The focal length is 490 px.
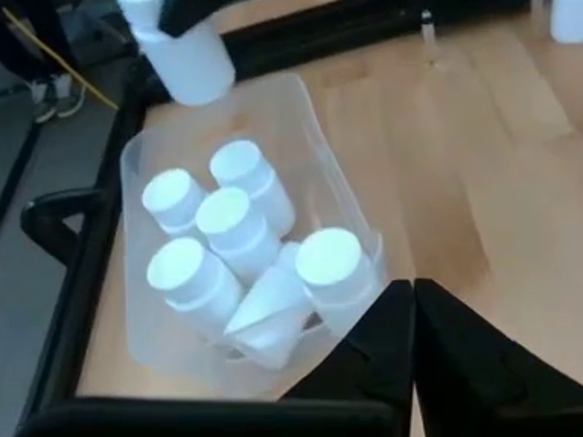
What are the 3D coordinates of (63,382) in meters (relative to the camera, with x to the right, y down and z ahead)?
(-0.152, 0.111, 0.350)

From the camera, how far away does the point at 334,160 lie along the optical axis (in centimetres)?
39.5

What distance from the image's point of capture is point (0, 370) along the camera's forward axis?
1.563 meters

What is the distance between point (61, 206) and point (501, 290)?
362 mm

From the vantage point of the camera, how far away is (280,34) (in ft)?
1.768

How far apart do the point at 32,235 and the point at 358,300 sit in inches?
12.83

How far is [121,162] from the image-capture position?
0.437 meters

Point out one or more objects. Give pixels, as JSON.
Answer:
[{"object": "shallow transparent plastic basket", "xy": [315, 137]}]

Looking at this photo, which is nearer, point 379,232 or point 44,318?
point 379,232

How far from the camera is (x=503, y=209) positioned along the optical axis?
0.326m

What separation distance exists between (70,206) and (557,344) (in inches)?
15.39

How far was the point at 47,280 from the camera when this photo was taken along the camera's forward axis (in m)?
1.744

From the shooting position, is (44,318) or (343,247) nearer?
(343,247)

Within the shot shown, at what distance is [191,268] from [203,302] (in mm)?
22

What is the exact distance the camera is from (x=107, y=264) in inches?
16.65

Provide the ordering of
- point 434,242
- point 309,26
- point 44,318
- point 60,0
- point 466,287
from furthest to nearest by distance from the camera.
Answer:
point 60,0, point 44,318, point 309,26, point 434,242, point 466,287

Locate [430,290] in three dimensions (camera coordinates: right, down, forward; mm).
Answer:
(28, 14, 96)

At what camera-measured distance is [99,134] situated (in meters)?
2.147
